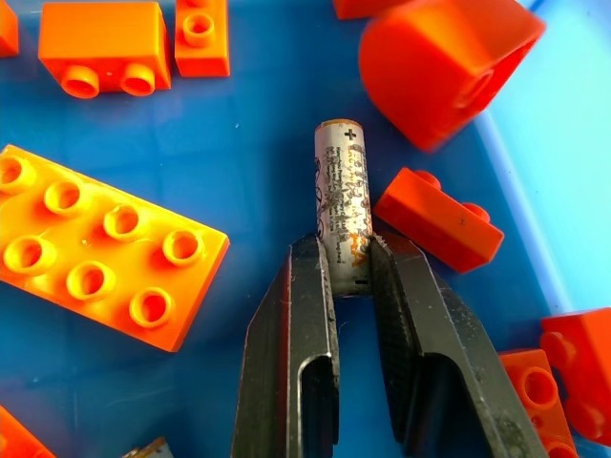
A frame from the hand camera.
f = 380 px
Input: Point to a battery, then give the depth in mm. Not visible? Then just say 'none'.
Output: (x=341, y=200), 92 mm
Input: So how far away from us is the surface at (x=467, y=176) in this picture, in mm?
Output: About 114 mm.
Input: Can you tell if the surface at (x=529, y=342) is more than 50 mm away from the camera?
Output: Yes.
